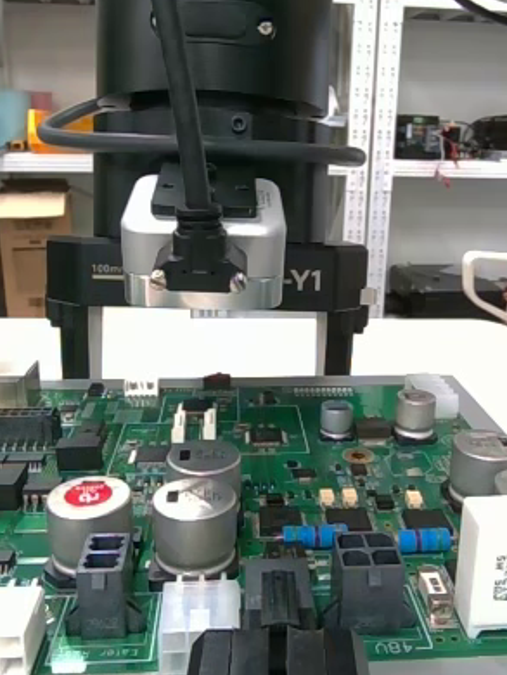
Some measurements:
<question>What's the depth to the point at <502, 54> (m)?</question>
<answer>2.868 meters</answer>
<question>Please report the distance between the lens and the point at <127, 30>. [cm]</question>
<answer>22.3 centimeters</answer>
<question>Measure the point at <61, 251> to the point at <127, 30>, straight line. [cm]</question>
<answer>7.6 centimeters</answer>
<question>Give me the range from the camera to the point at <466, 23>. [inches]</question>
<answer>111.0 inches</answer>
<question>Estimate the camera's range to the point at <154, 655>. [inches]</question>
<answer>5.2 inches</answer>
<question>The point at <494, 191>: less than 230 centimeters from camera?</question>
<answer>no</answer>
